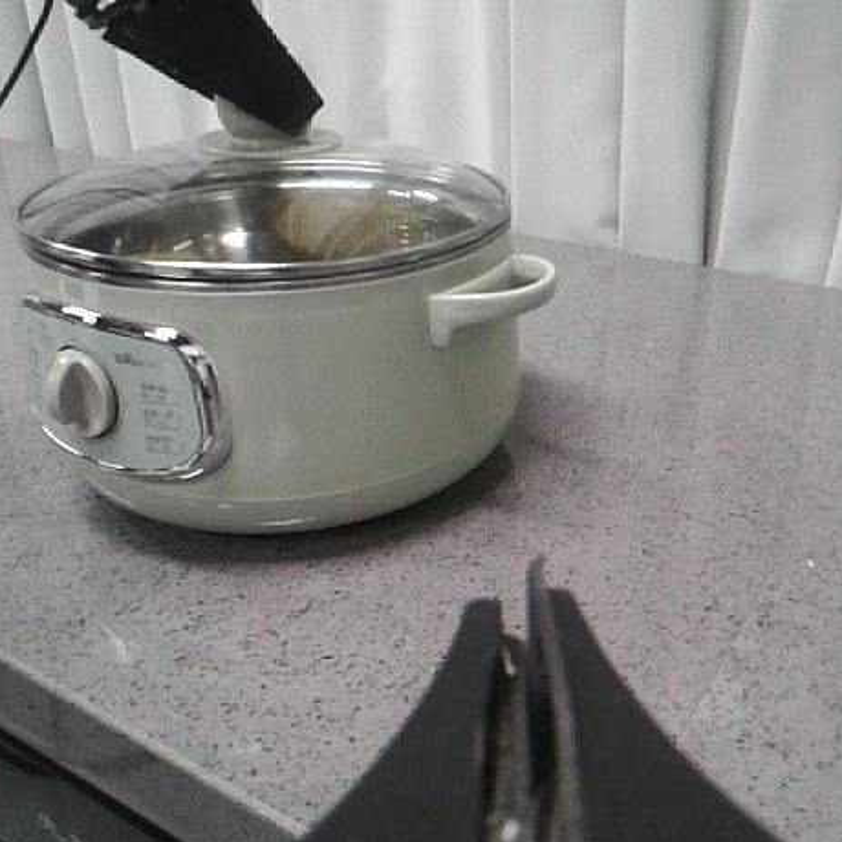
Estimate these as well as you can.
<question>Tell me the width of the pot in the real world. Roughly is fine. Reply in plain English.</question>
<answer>It's about 22 centimeters across.</answer>
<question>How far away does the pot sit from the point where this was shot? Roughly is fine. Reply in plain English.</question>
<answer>Its depth is about 37 centimeters.</answer>
